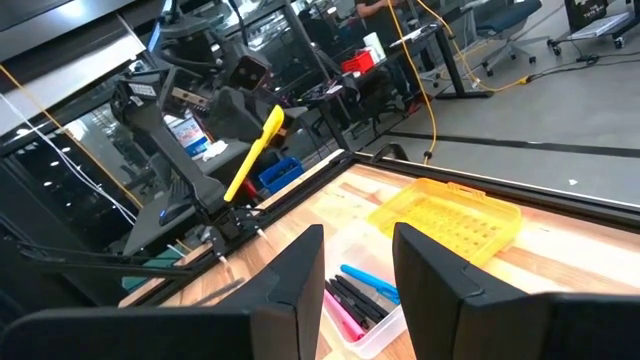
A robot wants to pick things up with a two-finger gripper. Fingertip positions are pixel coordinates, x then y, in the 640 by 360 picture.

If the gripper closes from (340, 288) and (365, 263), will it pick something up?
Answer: Yes

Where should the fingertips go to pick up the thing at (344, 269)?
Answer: [[359, 290], [374, 274]]

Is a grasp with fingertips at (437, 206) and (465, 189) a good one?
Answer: Yes

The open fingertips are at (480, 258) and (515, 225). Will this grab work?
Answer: No

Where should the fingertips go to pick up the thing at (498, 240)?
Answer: [[477, 232], [522, 252]]

